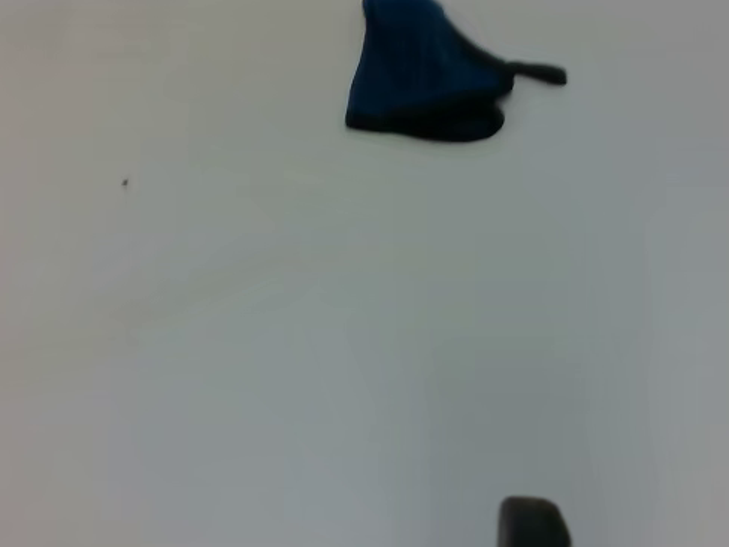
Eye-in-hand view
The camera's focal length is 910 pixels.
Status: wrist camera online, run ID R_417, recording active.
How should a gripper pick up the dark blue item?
Pinch a raised fold and lift gently

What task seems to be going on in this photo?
The robot may be about to pick up a dark blue cloth from a pale surface.

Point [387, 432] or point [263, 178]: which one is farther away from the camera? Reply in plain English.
Probably point [263, 178].

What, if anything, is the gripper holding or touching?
Nothing that can be seen

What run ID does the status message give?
R_417

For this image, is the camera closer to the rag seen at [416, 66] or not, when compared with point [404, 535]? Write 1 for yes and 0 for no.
0

